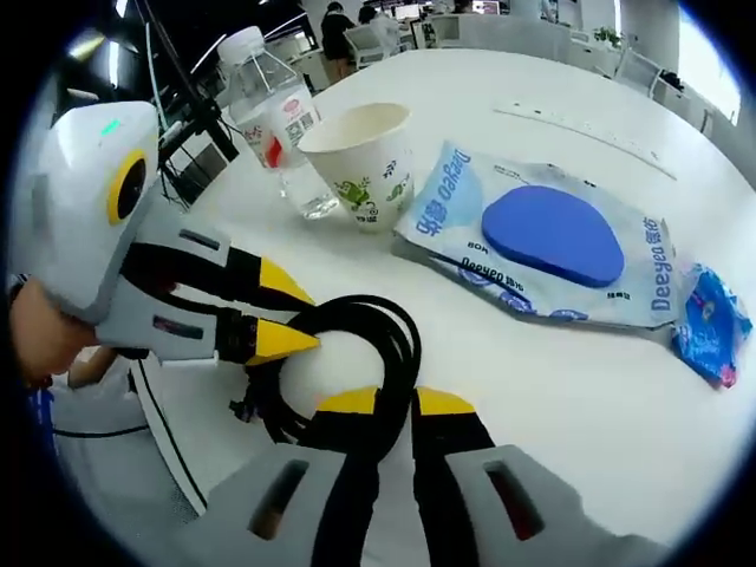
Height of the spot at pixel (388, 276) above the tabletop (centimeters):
0.0
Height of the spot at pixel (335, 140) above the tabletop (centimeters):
6.7
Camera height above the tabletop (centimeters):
13.9
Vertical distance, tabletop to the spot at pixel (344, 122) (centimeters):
7.4
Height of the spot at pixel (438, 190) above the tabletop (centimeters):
2.3
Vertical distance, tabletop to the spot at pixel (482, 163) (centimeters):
1.5
